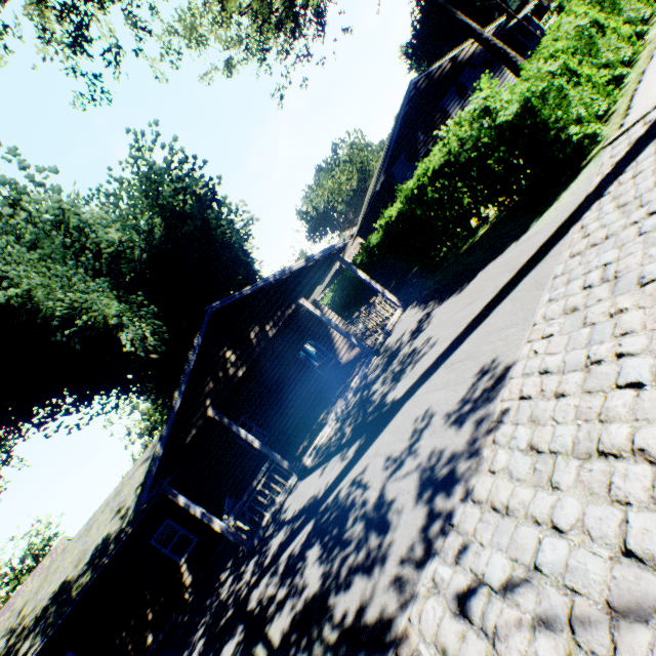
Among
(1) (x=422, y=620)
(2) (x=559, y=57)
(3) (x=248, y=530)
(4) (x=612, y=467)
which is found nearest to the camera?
(4) (x=612, y=467)

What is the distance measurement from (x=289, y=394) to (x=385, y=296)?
6911 millimetres

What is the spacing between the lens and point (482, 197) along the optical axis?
361 inches

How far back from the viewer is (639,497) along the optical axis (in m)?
2.45

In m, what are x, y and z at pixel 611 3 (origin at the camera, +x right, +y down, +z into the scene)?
(7.59, -8.69, 8.78)

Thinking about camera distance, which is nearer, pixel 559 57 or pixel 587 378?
pixel 587 378

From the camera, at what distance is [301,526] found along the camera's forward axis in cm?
798

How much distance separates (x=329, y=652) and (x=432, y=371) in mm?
4984

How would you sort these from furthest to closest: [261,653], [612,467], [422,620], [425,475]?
[261,653]
[425,475]
[422,620]
[612,467]

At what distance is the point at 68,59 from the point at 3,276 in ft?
34.1

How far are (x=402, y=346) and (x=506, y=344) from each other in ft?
16.6

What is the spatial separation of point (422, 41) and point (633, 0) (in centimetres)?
6658

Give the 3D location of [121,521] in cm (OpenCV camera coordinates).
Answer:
(-846, 791, 1343)

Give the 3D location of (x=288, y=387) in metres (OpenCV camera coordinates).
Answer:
(-1.98, 3.00, 16.44)

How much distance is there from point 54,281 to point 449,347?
20.1 metres

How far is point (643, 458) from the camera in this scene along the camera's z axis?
2.58 metres

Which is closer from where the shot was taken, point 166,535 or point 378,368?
point 378,368

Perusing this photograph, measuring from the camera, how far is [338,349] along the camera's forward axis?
17.7 metres

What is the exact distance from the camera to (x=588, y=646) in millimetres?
2162

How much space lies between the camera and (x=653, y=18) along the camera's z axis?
995 cm

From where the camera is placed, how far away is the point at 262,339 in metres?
11.7

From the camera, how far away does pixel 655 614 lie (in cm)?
200

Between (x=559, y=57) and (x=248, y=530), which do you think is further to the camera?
(x=248, y=530)
